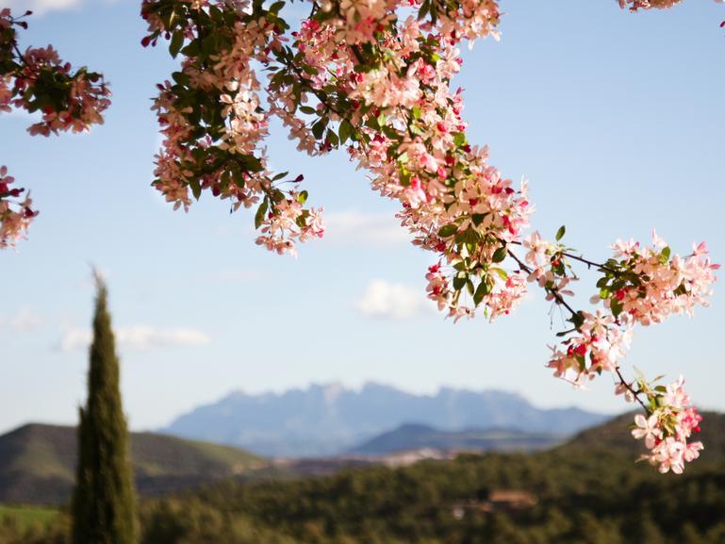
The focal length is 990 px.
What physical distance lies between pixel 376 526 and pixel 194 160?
19.3 m

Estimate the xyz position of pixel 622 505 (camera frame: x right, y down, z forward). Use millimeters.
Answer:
(5653, 5079, 21518)

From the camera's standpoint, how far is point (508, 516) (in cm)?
2188

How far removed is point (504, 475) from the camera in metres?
24.7

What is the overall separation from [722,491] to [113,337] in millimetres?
14543

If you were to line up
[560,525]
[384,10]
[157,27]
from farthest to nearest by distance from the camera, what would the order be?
1. [560,525]
2. [157,27]
3. [384,10]

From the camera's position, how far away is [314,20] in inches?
148

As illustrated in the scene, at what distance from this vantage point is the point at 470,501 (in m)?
23.3

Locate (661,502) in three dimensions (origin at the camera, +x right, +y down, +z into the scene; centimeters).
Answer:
(635, 488, 2103)

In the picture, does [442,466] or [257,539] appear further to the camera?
[442,466]

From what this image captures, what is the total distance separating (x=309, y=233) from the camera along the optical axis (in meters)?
4.27

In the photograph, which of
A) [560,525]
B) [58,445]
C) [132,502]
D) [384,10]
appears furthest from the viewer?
[58,445]

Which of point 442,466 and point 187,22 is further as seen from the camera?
point 442,466

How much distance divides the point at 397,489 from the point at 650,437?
69.6 ft

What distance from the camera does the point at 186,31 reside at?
3.86 m

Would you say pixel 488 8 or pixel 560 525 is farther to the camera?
pixel 560 525

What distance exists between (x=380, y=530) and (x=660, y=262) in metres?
19.3

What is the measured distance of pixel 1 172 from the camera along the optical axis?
432 cm

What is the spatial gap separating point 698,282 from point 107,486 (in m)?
9.80

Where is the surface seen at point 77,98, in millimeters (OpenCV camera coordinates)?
(-1203, -733, 4183)

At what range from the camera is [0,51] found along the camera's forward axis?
418 centimetres

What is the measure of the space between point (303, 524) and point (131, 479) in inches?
415

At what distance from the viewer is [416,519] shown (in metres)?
22.5
